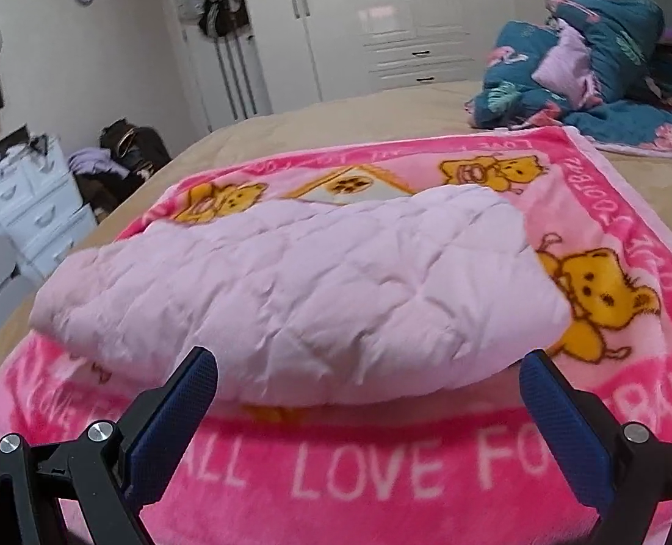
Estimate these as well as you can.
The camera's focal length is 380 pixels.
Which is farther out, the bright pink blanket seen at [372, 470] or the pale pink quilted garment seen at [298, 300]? The pale pink quilted garment.
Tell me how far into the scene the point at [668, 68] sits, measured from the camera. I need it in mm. About 766 mm.
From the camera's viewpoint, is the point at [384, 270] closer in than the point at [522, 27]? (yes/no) Yes.
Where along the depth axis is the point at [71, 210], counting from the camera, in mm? About 1498 mm.
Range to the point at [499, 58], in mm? About 981 mm.
